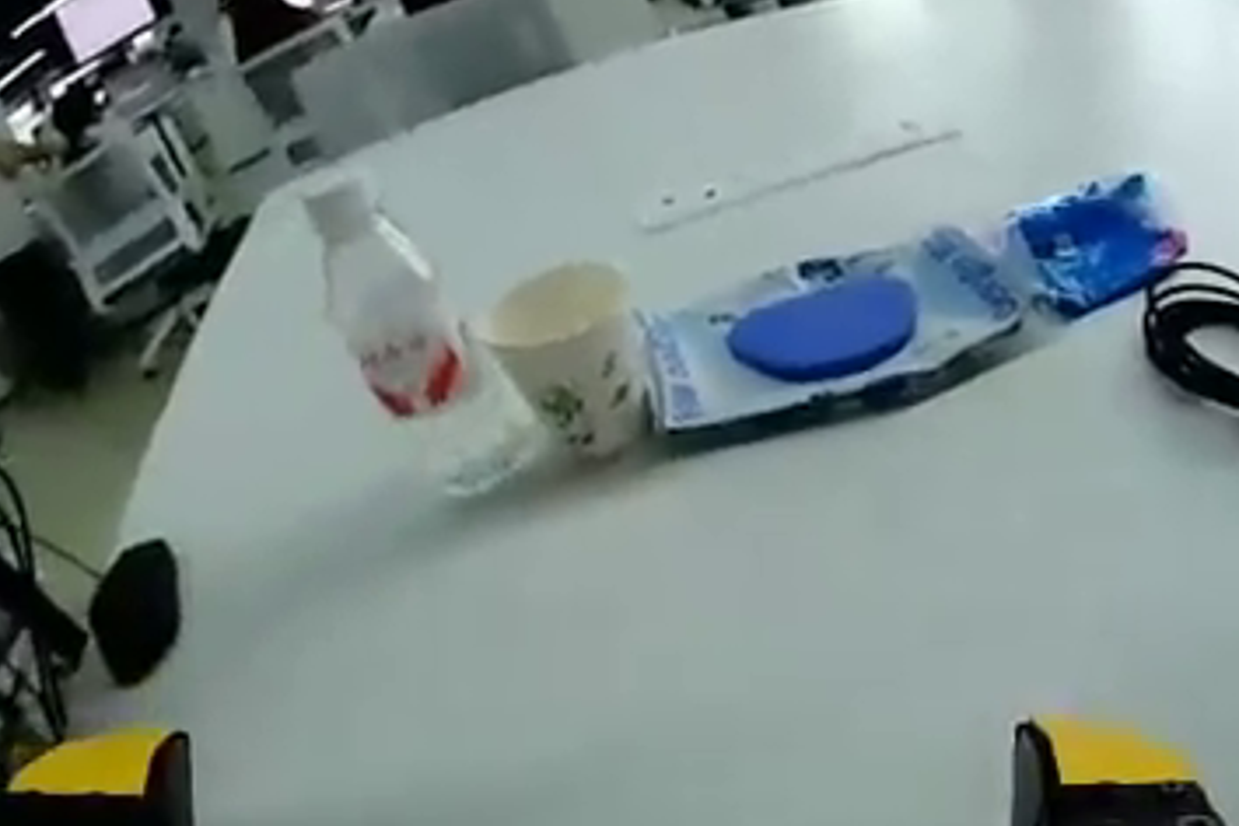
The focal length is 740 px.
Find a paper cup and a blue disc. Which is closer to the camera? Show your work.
Paper cup: at (568, 355), depth ~ 33.3 cm
Blue disc: at (834, 330), depth ~ 38.4 cm
Compare the depths: 33.3 < 38.4
Closer to the camera: paper cup
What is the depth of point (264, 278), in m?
0.73
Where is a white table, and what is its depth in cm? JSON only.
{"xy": [621, 736], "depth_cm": 26.1}
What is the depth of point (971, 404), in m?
0.33
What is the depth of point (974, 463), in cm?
30.6
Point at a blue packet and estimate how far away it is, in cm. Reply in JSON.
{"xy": [1093, 239], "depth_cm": 38.0}
